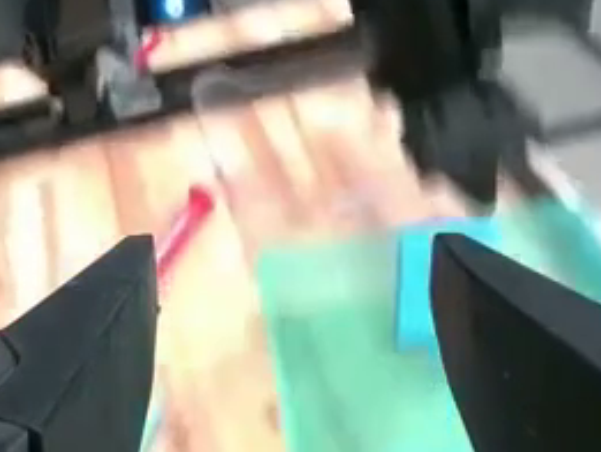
Quick check: how far is pixel (217, 360) from pixel (597, 44), in inches?
Answer:
84.2 inches.
How much extra distance from the camera does pixel (212, 68) have compared with pixel (537, 183), in inches?
Answer:
6.0 inches.
depth of pixel (595, 134)
Answer in inches.
Answer:
80.9 inches.
Answer this for the image: pixel (388, 65) closer to the camera than pixel (597, 44)? (yes/no)
Answer:
Yes.
What's the depth of pixel (599, 397) in this frame, in inches?
Answer:
2.8 inches.
distance from camera to pixel (217, 360), in inches?
Answer:
22.8 inches.
